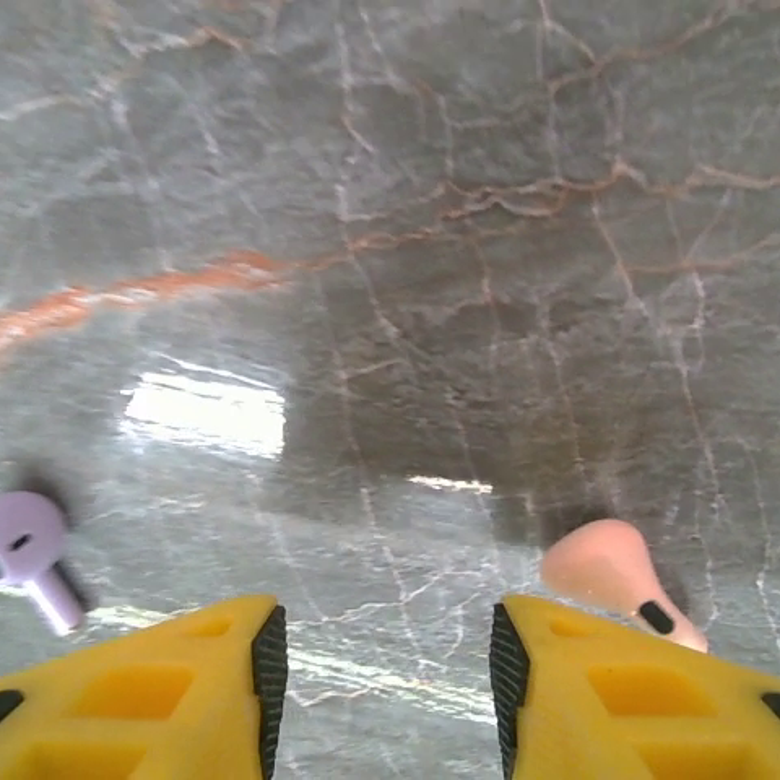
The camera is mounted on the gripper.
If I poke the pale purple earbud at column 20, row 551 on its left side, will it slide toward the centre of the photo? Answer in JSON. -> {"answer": "yes"}
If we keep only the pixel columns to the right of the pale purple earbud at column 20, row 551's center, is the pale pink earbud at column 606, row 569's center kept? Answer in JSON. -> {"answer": "yes"}
